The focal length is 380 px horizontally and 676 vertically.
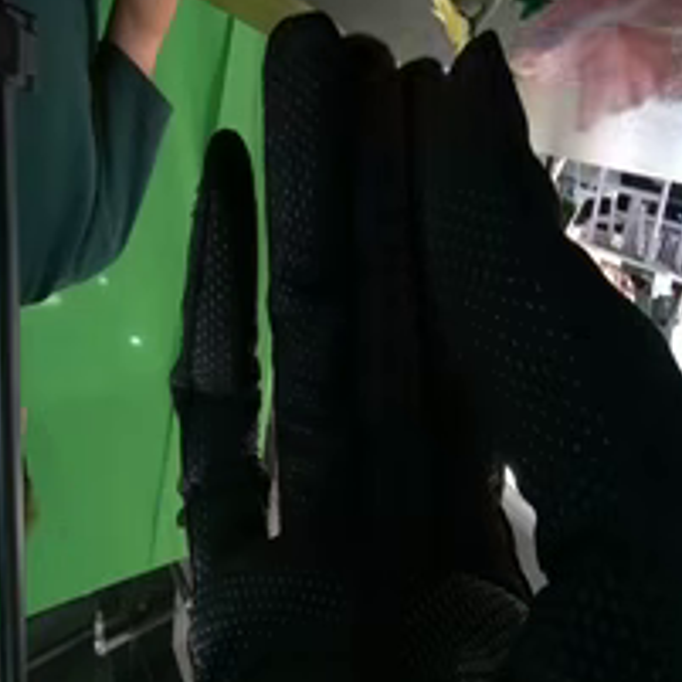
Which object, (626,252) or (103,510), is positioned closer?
(103,510)

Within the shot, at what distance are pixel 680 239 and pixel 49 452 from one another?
3.525m

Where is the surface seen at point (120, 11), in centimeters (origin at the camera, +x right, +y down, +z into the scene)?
(-38.9, -32.7, 68.4)

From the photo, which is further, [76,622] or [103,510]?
[76,622]

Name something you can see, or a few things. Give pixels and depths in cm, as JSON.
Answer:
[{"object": "dark pole", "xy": [1, 398], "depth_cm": 31.3}]

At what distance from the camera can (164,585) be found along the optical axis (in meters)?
2.838

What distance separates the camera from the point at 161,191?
1.187 m

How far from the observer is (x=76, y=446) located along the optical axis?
1190mm

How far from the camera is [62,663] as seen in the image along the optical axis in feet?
7.404

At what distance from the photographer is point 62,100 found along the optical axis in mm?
616

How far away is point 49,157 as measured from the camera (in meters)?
0.619

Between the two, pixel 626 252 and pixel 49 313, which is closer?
pixel 49 313

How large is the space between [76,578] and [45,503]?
0.198 m

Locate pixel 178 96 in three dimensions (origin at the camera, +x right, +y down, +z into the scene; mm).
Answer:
(-484, -409, 1152)

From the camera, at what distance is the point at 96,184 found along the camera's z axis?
0.690 meters

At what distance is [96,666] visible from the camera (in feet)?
7.726

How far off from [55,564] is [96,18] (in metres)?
1.020

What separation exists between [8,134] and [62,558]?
1.225 metres
